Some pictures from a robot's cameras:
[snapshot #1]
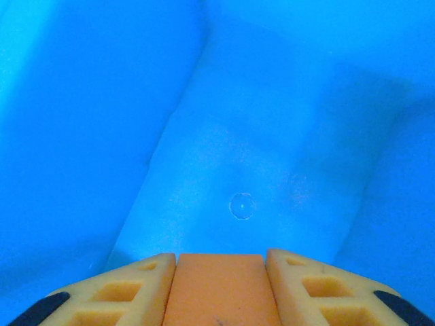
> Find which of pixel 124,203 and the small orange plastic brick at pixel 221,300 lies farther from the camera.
Looks like pixel 124,203.
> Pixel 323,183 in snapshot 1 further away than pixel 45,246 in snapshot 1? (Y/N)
Y.
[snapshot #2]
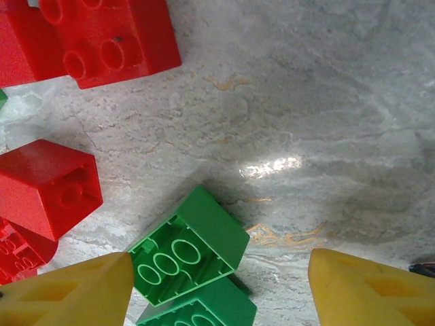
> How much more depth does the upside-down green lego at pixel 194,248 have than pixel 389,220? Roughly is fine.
Something like 0.02 m.
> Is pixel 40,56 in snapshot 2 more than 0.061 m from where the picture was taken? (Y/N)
Y.
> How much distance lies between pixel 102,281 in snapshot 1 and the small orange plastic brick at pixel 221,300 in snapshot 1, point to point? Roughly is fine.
My estimate is 0.03 m.
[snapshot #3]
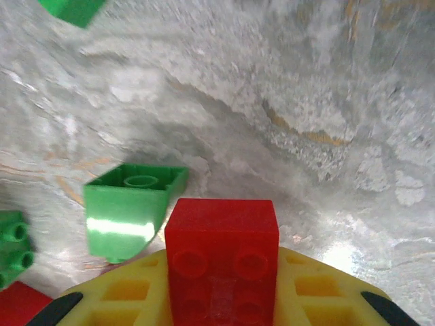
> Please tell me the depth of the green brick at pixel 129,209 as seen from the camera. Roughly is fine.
About 0.09 m.
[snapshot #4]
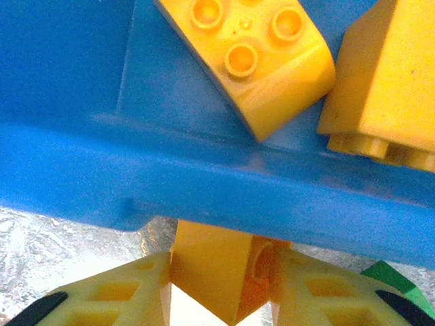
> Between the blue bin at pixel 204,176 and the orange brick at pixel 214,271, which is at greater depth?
The orange brick lies farther out.
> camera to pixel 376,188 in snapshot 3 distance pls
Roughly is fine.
About 0.11 m.
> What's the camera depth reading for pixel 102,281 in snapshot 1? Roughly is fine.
Pixel 102,281 in snapshot 1 sits about 0.07 m away.
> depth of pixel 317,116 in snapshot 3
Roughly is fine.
Estimated at 0.11 m.
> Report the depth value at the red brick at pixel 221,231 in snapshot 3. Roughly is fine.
Close to 0.07 m.
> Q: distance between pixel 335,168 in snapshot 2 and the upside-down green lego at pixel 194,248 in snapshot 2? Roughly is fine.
My estimate is 0.06 m.
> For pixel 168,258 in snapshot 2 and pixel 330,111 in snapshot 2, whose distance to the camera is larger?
Probably pixel 168,258 in snapshot 2.
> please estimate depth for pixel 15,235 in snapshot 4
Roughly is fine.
0.11 m from the camera.
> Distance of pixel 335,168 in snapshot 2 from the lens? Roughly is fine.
It's 0.09 m away.
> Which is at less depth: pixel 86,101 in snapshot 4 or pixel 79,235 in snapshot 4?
Pixel 86,101 in snapshot 4, it seems.
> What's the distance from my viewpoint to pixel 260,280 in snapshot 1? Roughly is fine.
0.08 m.
